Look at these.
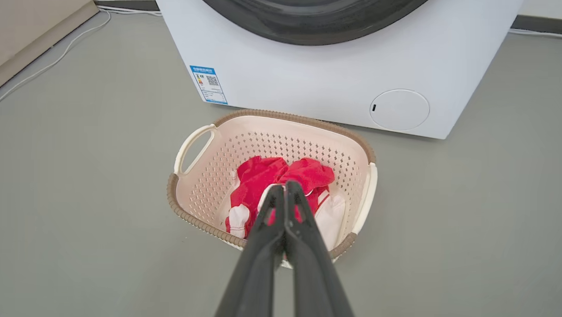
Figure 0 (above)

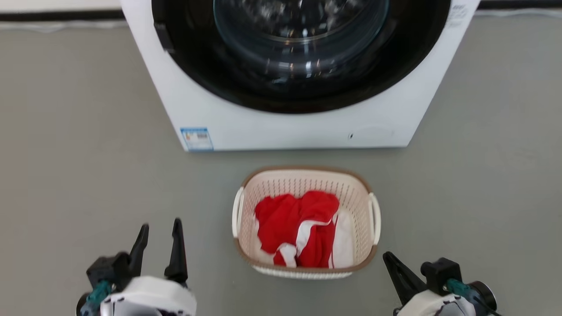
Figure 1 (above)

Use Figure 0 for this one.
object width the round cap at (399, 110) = 4.4 inches
